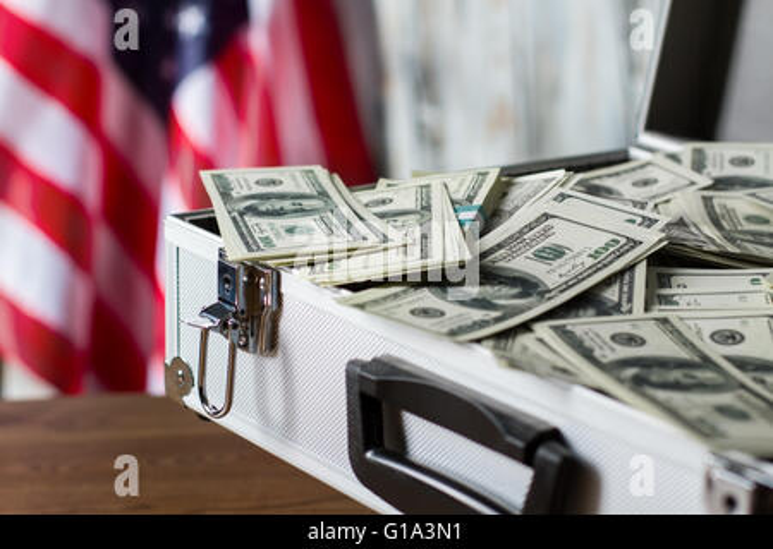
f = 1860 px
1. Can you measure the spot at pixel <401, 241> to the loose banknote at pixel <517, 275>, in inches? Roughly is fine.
Roughly 2 in.
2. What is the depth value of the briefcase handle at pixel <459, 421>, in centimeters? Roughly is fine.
About 73 cm.
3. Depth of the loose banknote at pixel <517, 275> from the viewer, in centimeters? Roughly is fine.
The depth is 81 cm.
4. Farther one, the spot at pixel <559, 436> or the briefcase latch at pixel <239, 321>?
The briefcase latch at pixel <239, 321> sits farther back.
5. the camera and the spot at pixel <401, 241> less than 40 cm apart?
No.
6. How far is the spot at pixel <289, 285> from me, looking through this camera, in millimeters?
Close to 808 mm.
